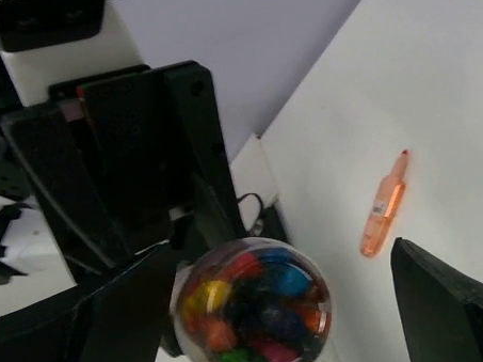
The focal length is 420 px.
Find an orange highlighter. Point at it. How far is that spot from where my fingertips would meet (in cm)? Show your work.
Where the fingertips would meet: at (282, 251), depth ≈ 14.9 cm
Orange highlighter: at (391, 188), depth ≈ 42.1 cm
Ahead = object depth − fingertip depth = 42.1 − 14.9 = 27.2 cm
Right of the fingertips ≈ 9.9 cm
Down from the fingertips ≈ -2.7 cm
Straight-line distance = √(ahead² + right² + down²) = √(27.2² + 9.9² + (-2.7)²) = 29.1 cm
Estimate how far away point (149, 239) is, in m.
0.240
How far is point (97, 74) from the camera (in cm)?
19.7
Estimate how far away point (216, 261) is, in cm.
12.9
